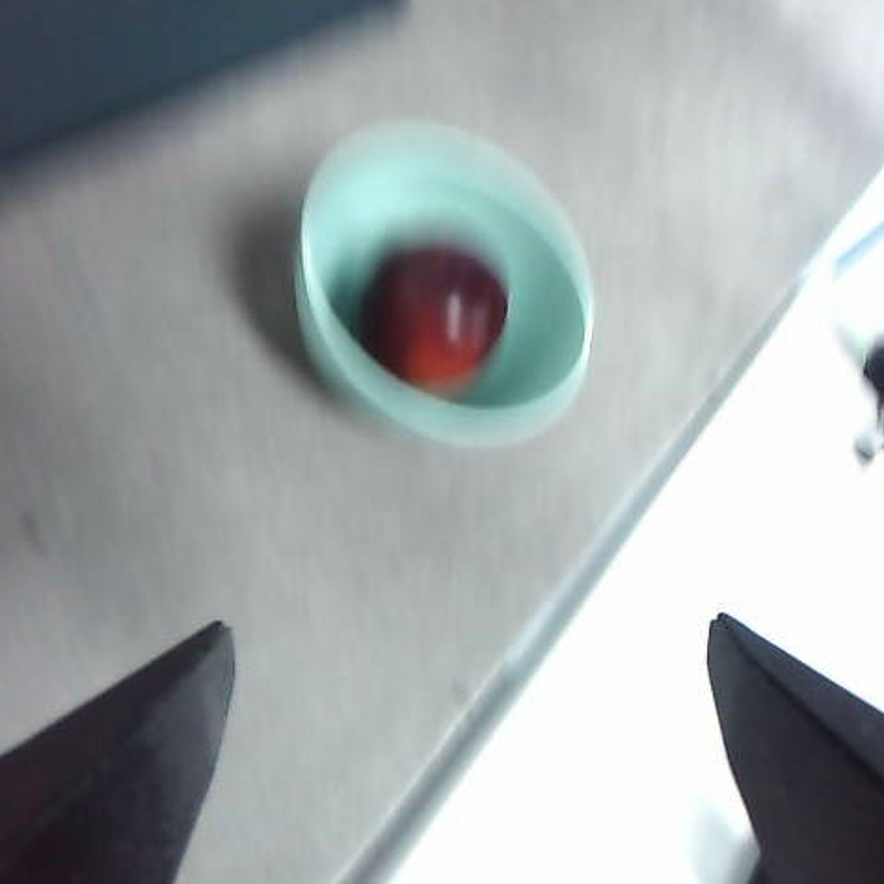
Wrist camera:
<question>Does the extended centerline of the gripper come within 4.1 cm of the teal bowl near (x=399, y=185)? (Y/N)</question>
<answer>N</answer>
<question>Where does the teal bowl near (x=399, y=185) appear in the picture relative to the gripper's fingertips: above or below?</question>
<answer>Above</answer>
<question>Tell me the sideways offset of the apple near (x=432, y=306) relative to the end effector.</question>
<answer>1.6 cm left</answer>
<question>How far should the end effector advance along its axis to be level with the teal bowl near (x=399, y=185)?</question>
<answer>Around 24.6 cm</answer>
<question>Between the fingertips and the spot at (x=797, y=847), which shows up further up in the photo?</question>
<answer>The fingertips</answer>
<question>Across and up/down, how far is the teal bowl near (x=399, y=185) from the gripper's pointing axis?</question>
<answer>3.1 cm left, then 4.8 cm up</answer>
